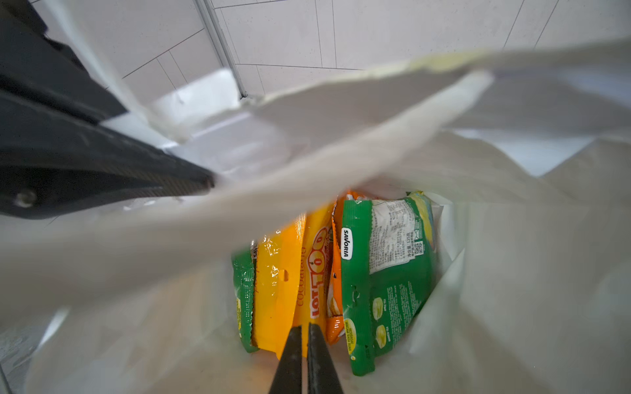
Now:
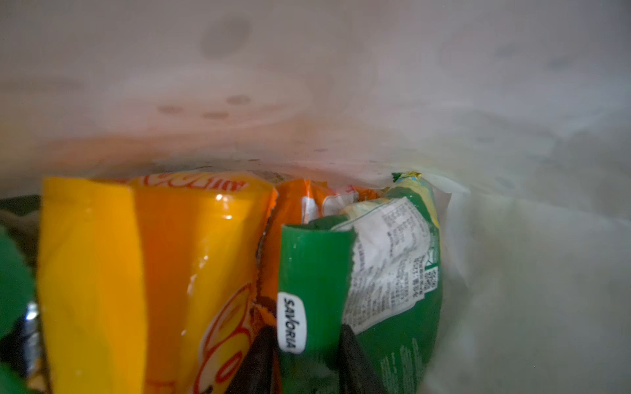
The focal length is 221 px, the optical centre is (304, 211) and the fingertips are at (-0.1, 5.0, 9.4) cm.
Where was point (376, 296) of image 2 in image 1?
[386, 251]
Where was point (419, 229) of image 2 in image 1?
[407, 215]
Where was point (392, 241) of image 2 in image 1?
[391, 217]
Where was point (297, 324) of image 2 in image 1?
[349, 243]
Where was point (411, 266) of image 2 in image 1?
[405, 237]
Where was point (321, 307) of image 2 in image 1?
[359, 237]
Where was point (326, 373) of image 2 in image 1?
[362, 275]
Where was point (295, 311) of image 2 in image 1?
[348, 236]
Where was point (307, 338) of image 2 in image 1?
[352, 252]
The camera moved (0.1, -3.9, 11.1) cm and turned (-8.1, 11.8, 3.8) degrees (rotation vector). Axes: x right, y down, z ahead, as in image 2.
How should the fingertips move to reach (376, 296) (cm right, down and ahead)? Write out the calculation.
Match in image 1: (386, 251)
Lens distortion: small
Corrected for the turn = (386, 251) rotated by (8.1, -11.8, -3.8) degrees = (338, 214)
Disparity in y = 214 - 296 = -82 px
Pixels from centre = 214 - 211 = 3 px
Depth = (focal length * move down - pixels from centre * move ahead) / disparity = (221 * (-3.9) - 3 * 11.1) / (-82) = (-861.9 - 33.3) / (-82) = -895.2 / (-82) = 10.9 cm
Right of the camera ~ 3.6 cm
Down from the camera ~ 3.9 cm
From the fingertips = (right, down, depth) - fingertips = (3.6, 3.9, 10.9) - (-0.1, 5.0, 9.4) = (3.7, -1.1, 1.5) cm
Between the fingers? no
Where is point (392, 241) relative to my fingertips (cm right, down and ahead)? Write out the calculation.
Match in image 1: (391, 217)
Lens distortion: small
Corrected for the turn = (391, 217) rotated by (8.1, -11.8, -3.8) degrees = (341, 182)
Disparity in y = 182 - 241 = -59 px
Pixels from centre = 182 - 211 = -29 px
Depth = (focal length * move down - pixels from centre * move ahead) / disparity = (221 * (-3.9) - (-29) * 11.1) / (-59) = (-861.9 - (-321.9)) / (-59) = -540 / (-59) = 9.2 cm
Right of the camera = (x - centre x) * depth / focal length = (392 - 304) * 9.2 / 221 = 3.7 cm
Down from the camera = (y - centre y) * depth / focal length = (241 - 211) * 9.2 / 221 = 1.2 cm
From the fingertips = (right, down, depth) - fingertips = (3.7, 1.2, 9.2) - (-0.1, 5.0, 9.4) = (3.8, -3.8, -0.2) cm
Between the fingers? no
